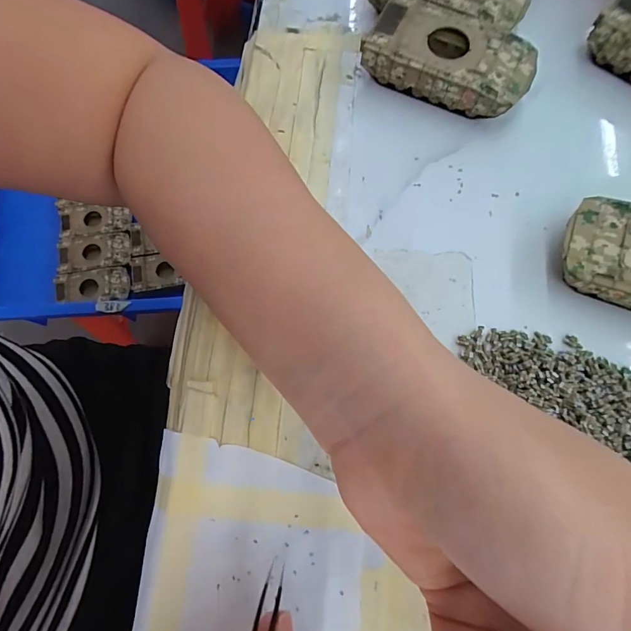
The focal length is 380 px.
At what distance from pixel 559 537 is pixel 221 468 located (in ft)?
0.480

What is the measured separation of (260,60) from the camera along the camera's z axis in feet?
0.846

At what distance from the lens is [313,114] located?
0.242 meters

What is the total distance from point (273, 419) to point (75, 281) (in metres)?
0.446

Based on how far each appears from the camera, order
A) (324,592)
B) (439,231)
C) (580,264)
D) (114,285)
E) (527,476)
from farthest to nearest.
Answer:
(114,285), (439,231), (580,264), (324,592), (527,476)

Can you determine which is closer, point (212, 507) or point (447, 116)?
point (212, 507)

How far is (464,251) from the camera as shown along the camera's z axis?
0.222 meters

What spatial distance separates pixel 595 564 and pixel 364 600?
13.6 cm

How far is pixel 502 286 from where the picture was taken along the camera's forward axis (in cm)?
21.8

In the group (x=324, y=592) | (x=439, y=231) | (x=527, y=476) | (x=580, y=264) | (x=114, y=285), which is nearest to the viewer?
(x=527, y=476)

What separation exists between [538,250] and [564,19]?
0.172 m

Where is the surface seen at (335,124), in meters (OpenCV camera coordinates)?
(0.012, -0.119, 0.241)

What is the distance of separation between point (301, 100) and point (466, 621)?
268mm

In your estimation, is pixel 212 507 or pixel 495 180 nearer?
pixel 212 507

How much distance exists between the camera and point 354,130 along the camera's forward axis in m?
0.244

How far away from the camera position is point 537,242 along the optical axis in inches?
8.80

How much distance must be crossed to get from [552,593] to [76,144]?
0.758ft

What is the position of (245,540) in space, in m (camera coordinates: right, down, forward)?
(-0.034, 0.108, 0.177)

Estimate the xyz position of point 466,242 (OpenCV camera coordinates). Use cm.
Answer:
(8.6, -4.2, 22.4)

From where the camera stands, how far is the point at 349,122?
244mm

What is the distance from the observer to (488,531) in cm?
7.6

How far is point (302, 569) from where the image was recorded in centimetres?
17.4

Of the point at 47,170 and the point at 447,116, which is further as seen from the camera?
the point at 447,116
